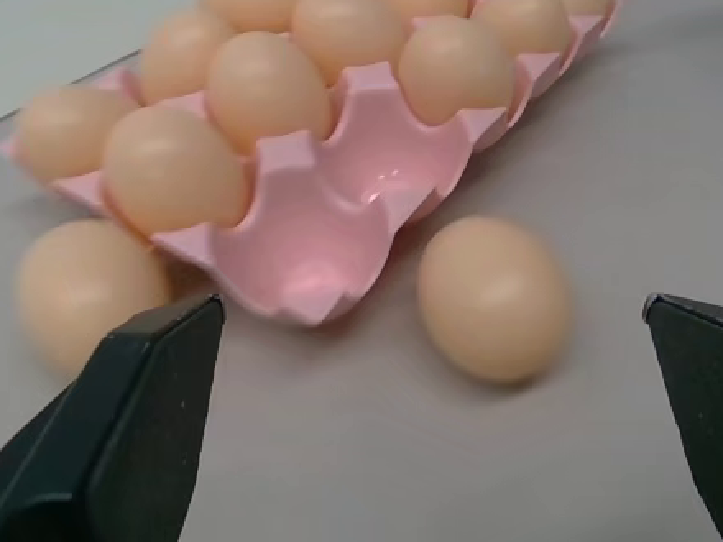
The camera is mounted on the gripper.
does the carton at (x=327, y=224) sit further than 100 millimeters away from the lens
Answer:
Yes.
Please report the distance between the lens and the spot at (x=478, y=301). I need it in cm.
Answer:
Roughly 16 centimeters.
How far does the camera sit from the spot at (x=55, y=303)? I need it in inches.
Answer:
Roughly 6 inches.
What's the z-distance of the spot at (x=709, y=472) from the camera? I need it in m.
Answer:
Roughly 0.08 meters.
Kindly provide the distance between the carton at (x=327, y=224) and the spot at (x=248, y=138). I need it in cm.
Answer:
Roughly 4 centimeters.
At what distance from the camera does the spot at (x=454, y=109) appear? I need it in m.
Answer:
Roughly 0.21 meters.
